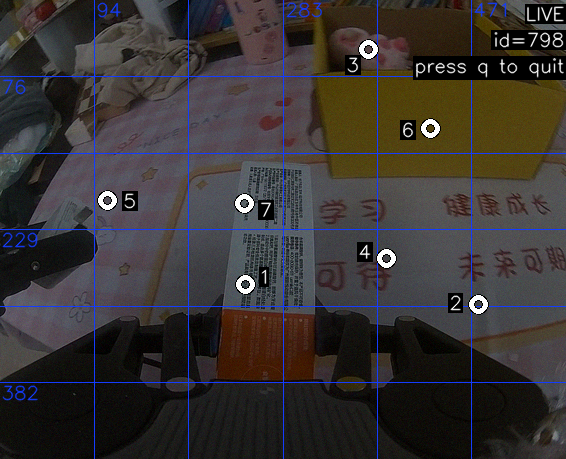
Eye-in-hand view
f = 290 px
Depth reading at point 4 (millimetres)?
Approx. 232 mm.
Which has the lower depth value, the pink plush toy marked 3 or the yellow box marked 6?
The yellow box.
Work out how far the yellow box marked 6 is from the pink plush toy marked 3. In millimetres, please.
Approx. 157 mm.
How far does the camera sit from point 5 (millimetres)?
Approx. 357 mm.
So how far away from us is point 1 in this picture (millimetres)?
Approx. 113 mm.
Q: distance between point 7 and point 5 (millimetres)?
Approx. 321 mm.
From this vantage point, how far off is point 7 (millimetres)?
Approx. 134 mm.
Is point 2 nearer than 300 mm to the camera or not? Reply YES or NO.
YES.
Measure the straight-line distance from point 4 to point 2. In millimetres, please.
Approx. 91 mm.
